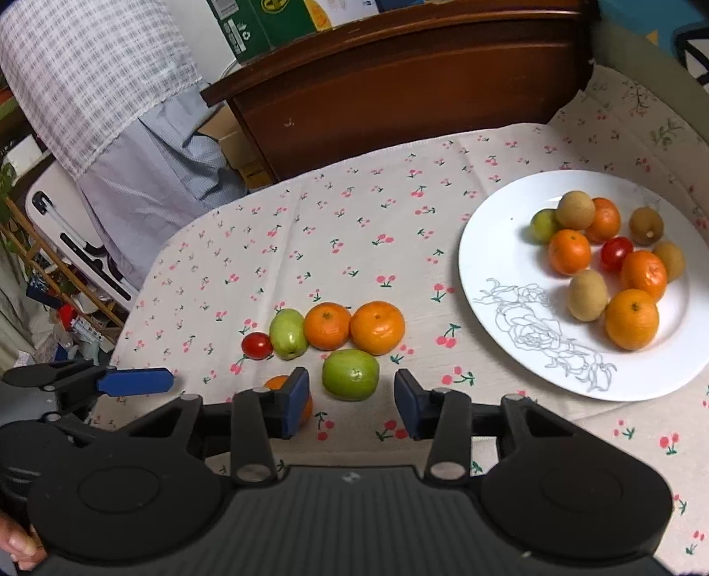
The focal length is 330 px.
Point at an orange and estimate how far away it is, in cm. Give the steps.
Pixel: (377, 327)
Edges: (352, 316), (401, 338)
Size in the image = sqrt((401 - 352)^2 + (338 - 316)^2) = 54 px
True size ≈ 3.2 cm
Distance from the camera = focal length * true size / size in the image = 330 * 3.2 / 54 = 19.6 cm
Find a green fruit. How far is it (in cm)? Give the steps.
Pixel: (350, 372)
Edges: (322, 375), (379, 375)
Size in the image = 379 - 322 = 57 px
True size ≈ 3.1 cm
Distance from the camera = focal length * true size / size in the image = 330 * 3.1 / 57 = 17.9 cm
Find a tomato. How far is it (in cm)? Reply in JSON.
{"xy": [616, 248], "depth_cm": 15.7}
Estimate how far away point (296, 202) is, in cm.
35.5
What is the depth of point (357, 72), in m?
0.31
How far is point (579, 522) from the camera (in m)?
0.04
